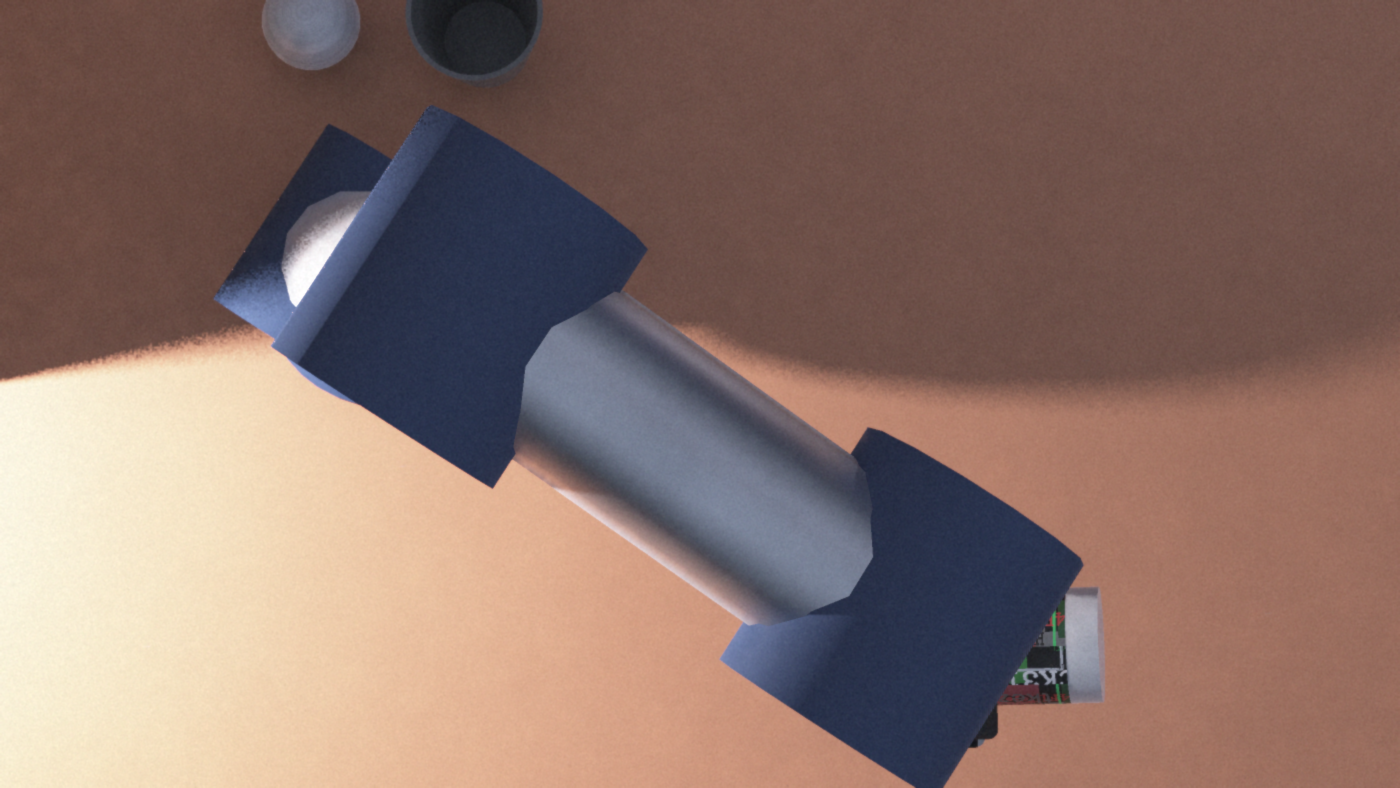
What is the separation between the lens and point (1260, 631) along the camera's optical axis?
5.344 ft

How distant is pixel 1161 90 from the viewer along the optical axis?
5.412 feet

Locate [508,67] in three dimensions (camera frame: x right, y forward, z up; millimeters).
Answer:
(-107, 1559, 183)

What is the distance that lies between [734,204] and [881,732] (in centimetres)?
64.2

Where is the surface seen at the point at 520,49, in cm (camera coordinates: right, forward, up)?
(-10.6, 164.5, 20.4)

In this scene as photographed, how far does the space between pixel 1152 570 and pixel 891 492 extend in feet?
1.974

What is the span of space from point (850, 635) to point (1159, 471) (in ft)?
2.037

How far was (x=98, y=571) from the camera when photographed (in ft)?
5.343

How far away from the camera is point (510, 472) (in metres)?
1.633

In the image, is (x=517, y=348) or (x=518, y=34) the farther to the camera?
(x=518, y=34)

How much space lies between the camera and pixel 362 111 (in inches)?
64.83

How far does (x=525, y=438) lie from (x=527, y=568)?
58.8 centimetres

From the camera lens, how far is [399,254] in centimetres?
102.2

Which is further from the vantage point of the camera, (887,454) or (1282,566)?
(1282,566)

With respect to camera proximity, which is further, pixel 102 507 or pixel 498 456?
pixel 102 507

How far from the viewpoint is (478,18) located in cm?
164.7

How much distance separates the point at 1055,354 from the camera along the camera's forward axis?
163.9cm
